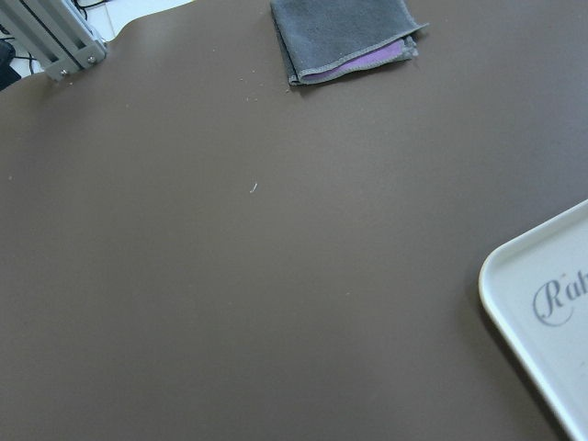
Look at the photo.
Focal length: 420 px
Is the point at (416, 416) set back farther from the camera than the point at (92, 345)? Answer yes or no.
No

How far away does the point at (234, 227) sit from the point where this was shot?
Around 36.6 cm

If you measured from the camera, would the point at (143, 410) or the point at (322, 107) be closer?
The point at (143, 410)

